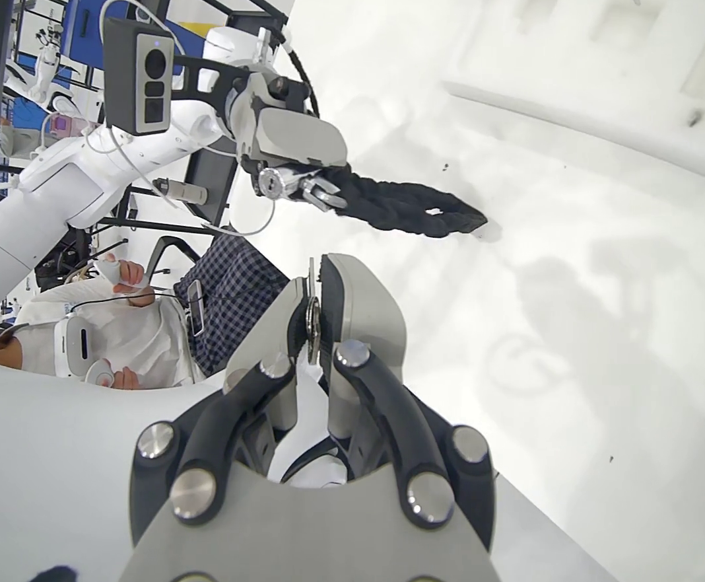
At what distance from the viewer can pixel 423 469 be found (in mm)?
64

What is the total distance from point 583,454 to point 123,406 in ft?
1.673

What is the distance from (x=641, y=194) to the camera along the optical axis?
311 millimetres

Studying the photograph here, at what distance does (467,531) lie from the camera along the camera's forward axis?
0.058 meters

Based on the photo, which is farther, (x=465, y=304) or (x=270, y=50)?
(x=465, y=304)

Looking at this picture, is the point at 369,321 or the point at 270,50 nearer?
the point at 369,321

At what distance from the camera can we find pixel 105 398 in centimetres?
32.9

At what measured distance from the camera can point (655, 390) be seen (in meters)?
0.313

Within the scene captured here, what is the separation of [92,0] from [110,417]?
220.1 centimetres

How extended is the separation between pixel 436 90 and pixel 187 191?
1.075 meters

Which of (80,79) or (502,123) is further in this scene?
(80,79)

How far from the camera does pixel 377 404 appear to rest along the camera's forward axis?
7.7 cm

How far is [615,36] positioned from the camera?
11.40 inches

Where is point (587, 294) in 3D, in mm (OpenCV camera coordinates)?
(249, 4, 345)

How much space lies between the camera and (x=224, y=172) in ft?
3.730

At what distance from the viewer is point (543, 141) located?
360 millimetres

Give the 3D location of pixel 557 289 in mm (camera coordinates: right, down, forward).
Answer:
(227, -2, 361)

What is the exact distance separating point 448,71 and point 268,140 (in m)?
0.321

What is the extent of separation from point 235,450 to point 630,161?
16.78 inches

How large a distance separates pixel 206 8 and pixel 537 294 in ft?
8.842

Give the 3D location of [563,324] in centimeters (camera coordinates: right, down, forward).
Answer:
(23.2, 3.7, 35.9)

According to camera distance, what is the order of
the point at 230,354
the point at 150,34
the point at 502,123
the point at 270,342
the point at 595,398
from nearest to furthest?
the point at 270,342
the point at 150,34
the point at 595,398
the point at 502,123
the point at 230,354

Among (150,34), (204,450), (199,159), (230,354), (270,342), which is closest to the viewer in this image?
(204,450)
